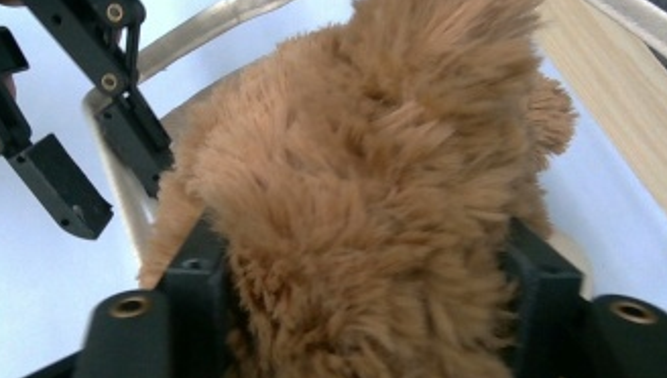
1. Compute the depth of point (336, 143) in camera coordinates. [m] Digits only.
0.085
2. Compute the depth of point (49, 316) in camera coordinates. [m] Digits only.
0.324
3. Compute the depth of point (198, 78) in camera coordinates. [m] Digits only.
0.390
